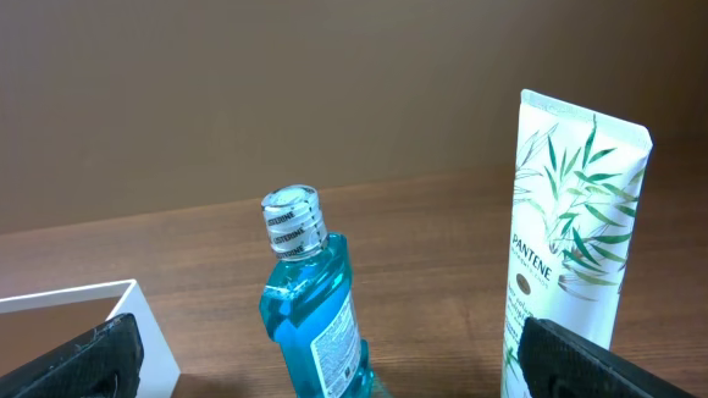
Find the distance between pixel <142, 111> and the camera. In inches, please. 22.5 in.
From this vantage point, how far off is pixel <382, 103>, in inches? 22.5 in.
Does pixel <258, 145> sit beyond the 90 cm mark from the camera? No.
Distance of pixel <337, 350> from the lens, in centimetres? 23.6 cm.
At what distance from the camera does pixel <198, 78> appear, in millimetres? 551 mm.
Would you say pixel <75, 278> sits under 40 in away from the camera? Yes.
